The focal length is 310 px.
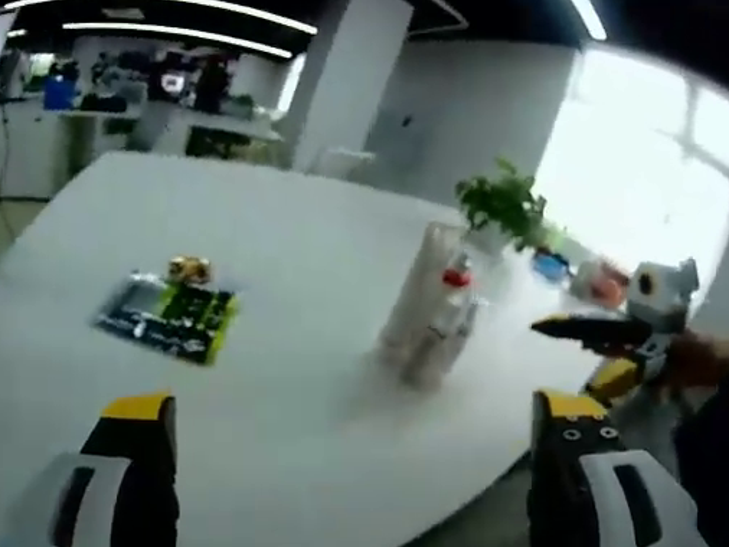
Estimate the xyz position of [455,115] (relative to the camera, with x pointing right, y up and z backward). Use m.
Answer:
(0.993, 1.669, -2.867)

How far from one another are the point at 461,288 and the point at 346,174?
126.5 centimetres

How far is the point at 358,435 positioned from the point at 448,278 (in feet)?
0.661

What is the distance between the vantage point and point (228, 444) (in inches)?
8.33

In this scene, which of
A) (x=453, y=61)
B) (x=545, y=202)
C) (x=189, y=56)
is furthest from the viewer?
(x=189, y=56)

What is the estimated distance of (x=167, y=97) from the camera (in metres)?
3.529

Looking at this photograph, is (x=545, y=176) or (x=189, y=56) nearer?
(x=545, y=176)

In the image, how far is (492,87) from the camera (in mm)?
2485

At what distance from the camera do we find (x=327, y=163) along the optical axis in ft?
4.316

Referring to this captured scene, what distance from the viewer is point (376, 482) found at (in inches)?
8.87

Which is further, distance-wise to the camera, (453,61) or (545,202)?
(453,61)

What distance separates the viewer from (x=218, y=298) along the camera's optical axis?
1.196 ft

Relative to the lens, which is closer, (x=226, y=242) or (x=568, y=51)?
(x=226, y=242)

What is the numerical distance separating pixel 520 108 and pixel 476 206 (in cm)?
206.8

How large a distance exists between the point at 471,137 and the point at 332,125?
4.651 feet

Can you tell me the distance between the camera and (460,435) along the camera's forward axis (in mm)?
300

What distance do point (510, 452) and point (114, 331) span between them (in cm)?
46.9

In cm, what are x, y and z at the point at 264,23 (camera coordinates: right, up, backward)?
(-168.0, 424.0, -372.6)

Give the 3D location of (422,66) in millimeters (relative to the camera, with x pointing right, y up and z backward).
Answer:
(748, 2541, -3125)

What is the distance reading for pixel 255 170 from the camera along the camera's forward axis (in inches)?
40.45

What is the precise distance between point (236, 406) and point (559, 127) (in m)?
2.892

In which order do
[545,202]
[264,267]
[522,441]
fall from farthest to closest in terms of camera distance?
1. [545,202]
2. [264,267]
3. [522,441]

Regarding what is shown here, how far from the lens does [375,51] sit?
249.8 cm
